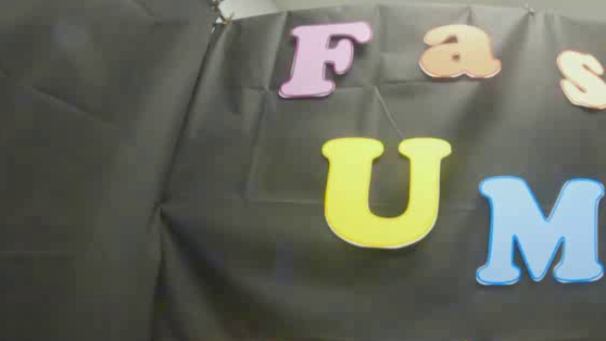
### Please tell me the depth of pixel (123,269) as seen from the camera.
85.9 centimeters.

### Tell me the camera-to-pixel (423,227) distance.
I'd estimate 86.9 centimeters.

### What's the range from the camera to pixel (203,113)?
The depth is 120.6 centimeters.

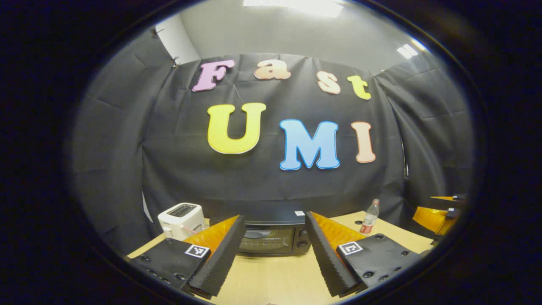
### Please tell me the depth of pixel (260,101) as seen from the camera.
80.4 centimeters.

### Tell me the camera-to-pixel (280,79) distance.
I'd estimate 82.4 centimeters.

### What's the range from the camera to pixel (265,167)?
The depth is 76.6 centimeters.

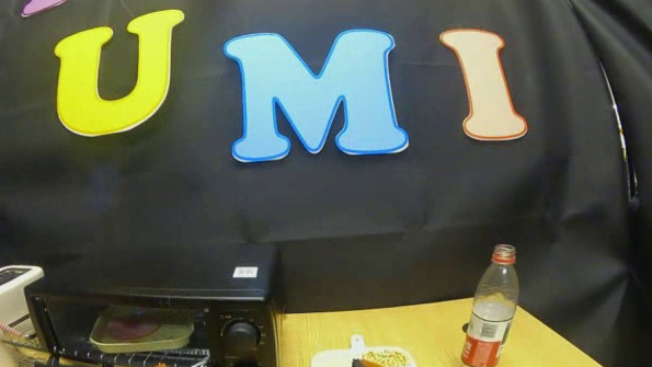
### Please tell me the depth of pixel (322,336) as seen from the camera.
56.9 centimeters.

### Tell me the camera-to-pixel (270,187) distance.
I'd estimate 66.2 centimeters.

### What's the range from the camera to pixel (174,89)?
The depth is 64.6 centimeters.

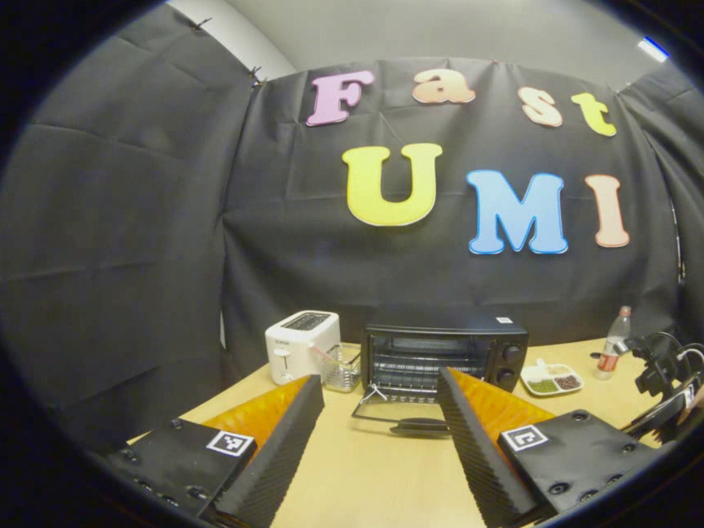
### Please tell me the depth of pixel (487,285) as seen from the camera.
79.9 centimeters.

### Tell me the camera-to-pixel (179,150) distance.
I'd estimate 73.4 centimeters.

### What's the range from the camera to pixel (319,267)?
The depth is 94.0 centimeters.

